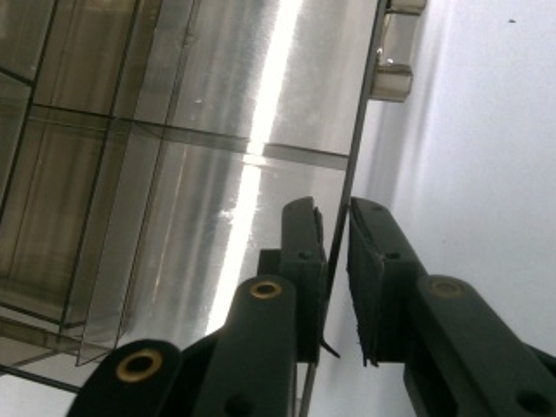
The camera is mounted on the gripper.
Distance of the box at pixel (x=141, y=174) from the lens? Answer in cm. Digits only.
16.0
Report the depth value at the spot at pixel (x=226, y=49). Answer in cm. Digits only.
16.1
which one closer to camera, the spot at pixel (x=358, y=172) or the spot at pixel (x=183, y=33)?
spot at pixel (x=358, y=172)
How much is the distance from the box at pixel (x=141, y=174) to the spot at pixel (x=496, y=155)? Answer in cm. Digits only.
13.7
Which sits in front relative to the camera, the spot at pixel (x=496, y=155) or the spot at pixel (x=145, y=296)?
spot at pixel (x=496, y=155)
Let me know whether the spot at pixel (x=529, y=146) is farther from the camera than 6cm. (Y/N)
Y.
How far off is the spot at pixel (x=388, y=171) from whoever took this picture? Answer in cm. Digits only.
14.0
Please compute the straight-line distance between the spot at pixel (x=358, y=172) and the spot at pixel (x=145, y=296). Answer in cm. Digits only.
9.8
